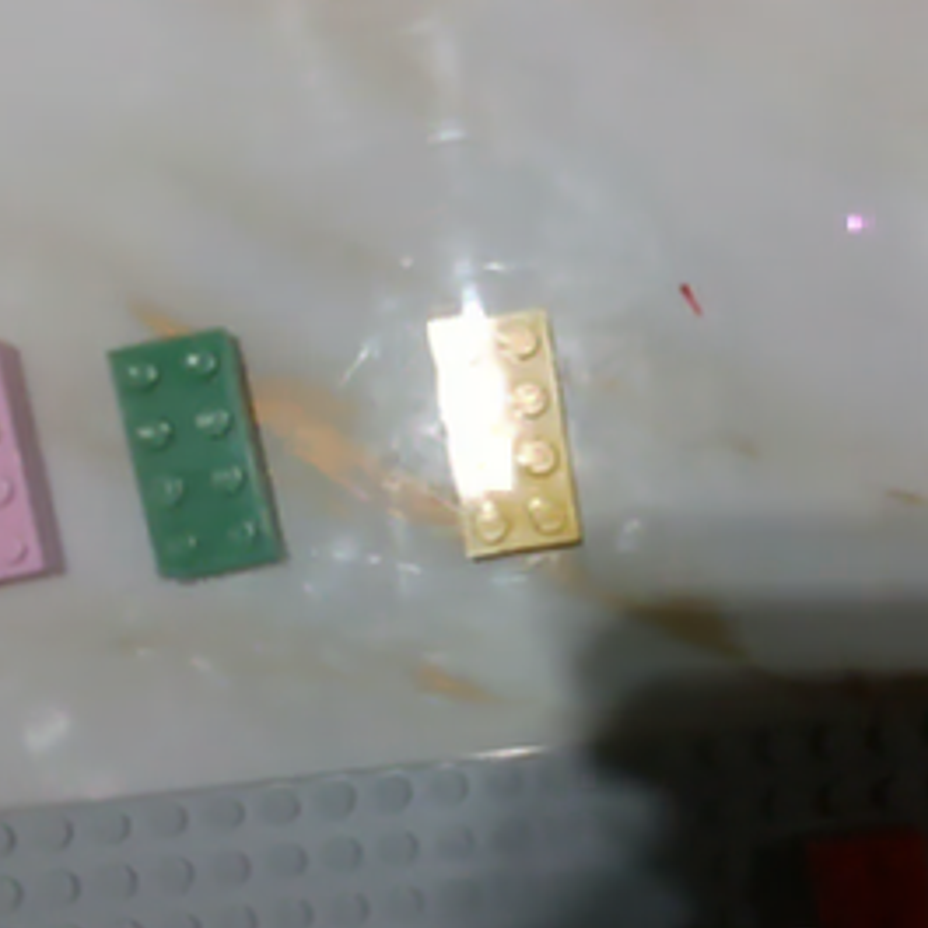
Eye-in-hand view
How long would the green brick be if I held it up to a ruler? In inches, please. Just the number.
1.3
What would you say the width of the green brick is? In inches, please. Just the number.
0.7
